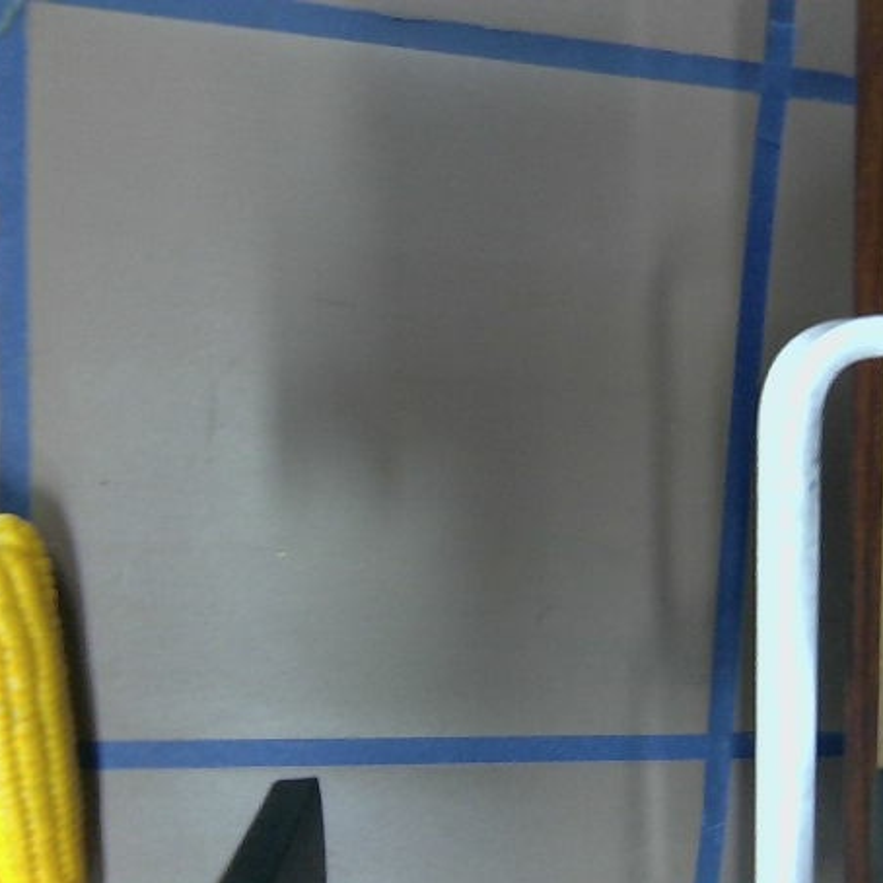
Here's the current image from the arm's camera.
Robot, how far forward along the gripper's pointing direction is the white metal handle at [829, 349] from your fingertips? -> Approximately 0.021 metres.
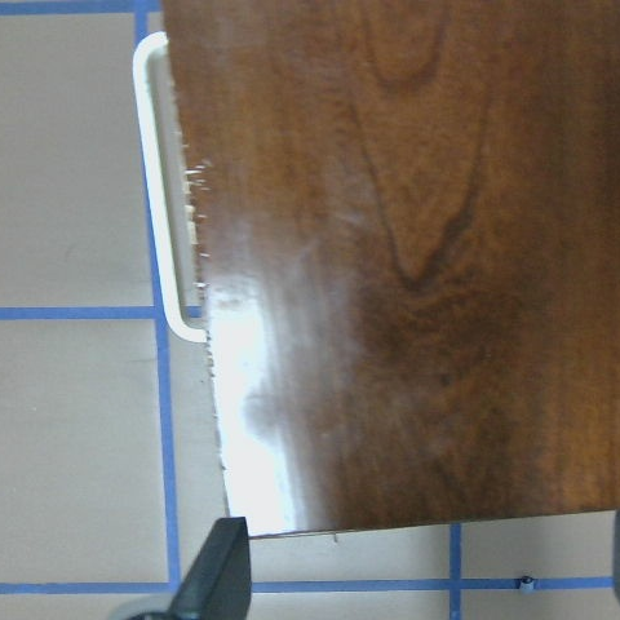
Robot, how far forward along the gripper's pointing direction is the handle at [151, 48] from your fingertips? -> Approximately 0.180 metres.
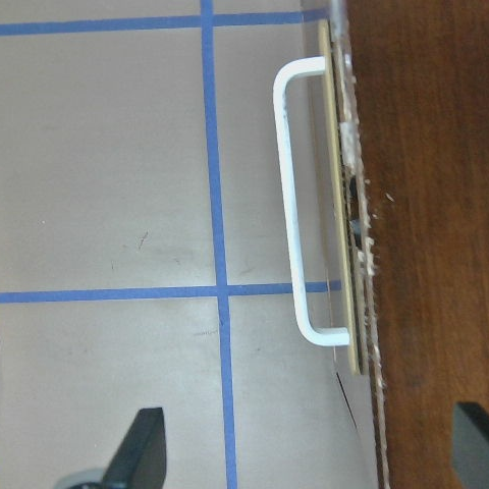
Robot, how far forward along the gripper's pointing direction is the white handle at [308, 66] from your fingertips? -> Approximately 0.125 metres.
